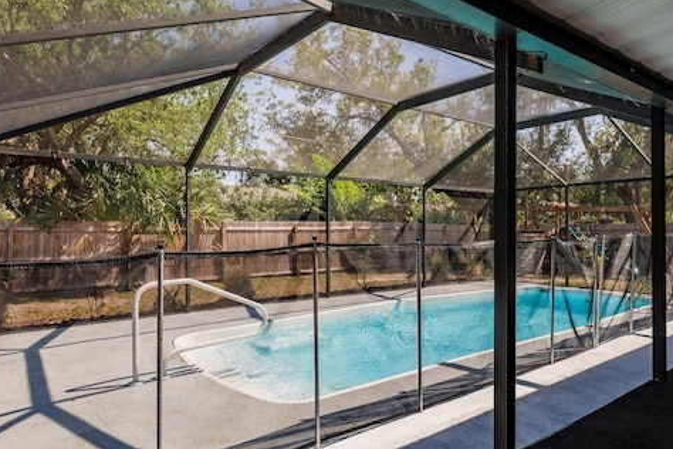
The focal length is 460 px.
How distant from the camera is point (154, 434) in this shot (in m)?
3.04

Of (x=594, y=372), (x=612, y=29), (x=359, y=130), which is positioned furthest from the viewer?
(x=359, y=130)

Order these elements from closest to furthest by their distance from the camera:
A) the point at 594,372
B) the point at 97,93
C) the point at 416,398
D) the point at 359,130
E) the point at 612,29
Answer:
the point at 612,29 → the point at 416,398 → the point at 594,372 → the point at 97,93 → the point at 359,130

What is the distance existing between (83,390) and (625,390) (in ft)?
14.7

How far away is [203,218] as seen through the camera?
9275mm

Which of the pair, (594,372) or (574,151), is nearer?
(594,372)

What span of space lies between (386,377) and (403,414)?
0.84 metres

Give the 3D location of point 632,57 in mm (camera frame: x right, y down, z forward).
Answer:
(1987, -1118, 2931)

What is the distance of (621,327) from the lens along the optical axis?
5.68 metres

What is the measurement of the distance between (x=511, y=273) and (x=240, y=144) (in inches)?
330

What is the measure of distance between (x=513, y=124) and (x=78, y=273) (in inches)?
111

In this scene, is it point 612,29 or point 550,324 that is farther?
point 550,324

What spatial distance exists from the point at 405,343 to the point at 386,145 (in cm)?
439

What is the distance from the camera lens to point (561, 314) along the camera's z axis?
16.3ft

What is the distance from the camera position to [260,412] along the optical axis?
3352 millimetres

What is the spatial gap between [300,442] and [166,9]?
131 inches

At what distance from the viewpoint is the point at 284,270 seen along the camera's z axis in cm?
404

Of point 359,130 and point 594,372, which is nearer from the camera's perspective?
point 594,372

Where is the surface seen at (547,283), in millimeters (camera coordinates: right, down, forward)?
(2336, 653, 4868)

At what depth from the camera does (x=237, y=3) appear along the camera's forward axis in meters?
3.78

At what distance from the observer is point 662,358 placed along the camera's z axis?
381 cm

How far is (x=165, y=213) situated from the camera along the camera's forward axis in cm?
883

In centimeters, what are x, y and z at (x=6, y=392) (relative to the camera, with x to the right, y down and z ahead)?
(-253, 130, 369)
